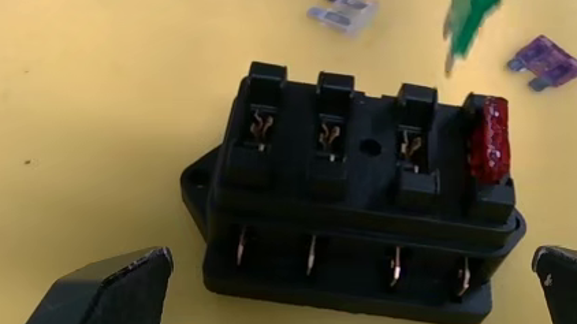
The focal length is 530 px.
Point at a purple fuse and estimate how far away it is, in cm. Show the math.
Position in the image: (546, 59)
Edges: (524, 48), (565, 82)
Apparent span = sqrt((565 - 524)**2 + (82 - 48)**2) = 53 px
Physical span ~ 1.8 cm
Distance = focal length * physical span / apparent span = 530 * 1.8 / 53 = 18.0 cm
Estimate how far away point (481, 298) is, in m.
0.122
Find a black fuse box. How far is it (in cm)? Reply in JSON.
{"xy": [358, 190], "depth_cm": 11.3}
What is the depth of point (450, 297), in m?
0.121
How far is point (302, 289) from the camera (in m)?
0.119
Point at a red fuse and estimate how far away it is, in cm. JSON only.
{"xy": [487, 140], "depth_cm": 11.4}
